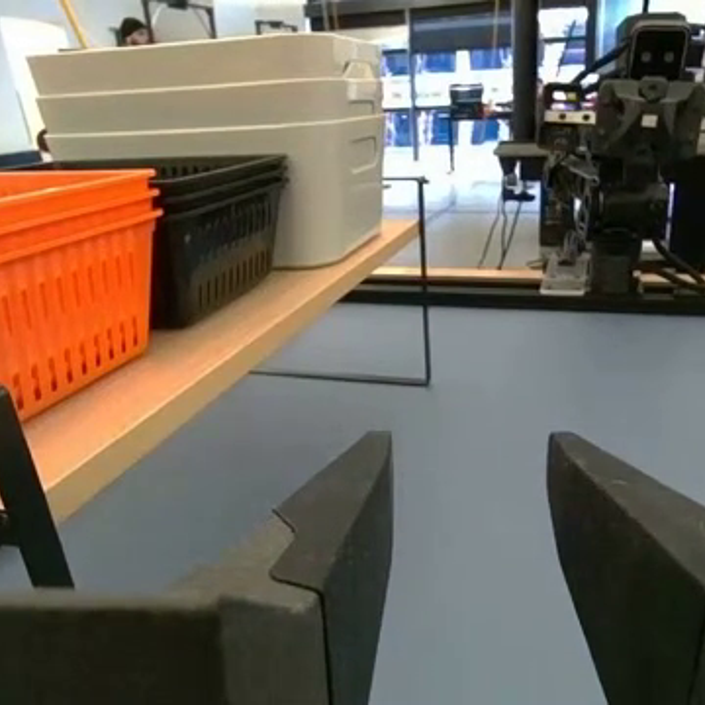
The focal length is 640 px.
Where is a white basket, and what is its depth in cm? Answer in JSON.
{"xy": [275, 57], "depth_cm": 34.0}
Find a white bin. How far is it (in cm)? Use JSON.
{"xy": [314, 98], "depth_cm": 35.1}
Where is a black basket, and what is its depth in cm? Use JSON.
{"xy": [214, 237], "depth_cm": 29.5}
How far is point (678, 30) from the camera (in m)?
0.53
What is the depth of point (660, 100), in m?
0.52
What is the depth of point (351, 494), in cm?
8.2
